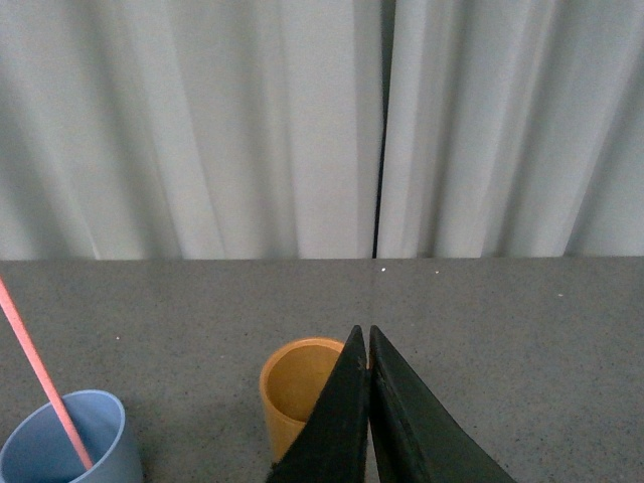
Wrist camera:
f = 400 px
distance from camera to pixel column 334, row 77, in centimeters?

The estimated depth of pixel column 334, row 77 from the camera is 49.3 cm.

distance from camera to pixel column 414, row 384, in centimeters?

The estimated depth of pixel column 414, row 384 from the camera is 7.7 cm.

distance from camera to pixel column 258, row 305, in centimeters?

The estimated depth of pixel column 258, row 305 from the camera is 55.2 cm.

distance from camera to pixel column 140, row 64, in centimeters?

The estimated depth of pixel column 140, row 64 from the camera is 49.9 cm.

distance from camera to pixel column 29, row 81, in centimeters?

The estimated depth of pixel column 29, row 81 from the camera is 50.7 cm.

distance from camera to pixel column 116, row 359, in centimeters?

The estimated depth of pixel column 116, row 359 from the camera is 47.3 cm.

